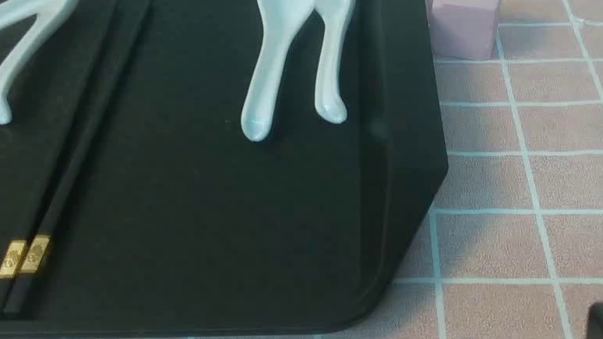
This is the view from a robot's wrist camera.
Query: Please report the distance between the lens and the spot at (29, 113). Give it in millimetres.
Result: 369 mm.
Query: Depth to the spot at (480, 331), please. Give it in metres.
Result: Around 0.261 m.
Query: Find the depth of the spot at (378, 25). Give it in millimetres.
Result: Roughly 360 mm from the viewpoint.
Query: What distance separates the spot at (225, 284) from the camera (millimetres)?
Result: The spot at (225, 284) sits about 283 mm away.
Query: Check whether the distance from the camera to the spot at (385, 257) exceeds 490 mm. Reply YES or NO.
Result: NO
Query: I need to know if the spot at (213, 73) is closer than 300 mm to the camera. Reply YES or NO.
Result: NO
